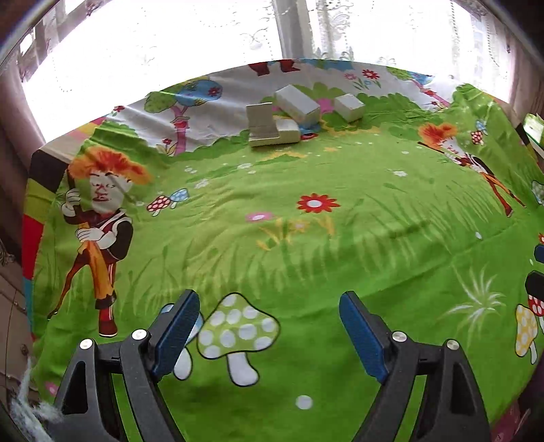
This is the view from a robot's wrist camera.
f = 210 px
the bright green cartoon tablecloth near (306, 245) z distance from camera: 0.172 m
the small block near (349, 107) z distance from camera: 0.303 m
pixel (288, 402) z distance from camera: 0.095 m
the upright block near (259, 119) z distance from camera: 0.312 m
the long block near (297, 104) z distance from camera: 0.306 m
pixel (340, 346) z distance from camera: 0.113 m
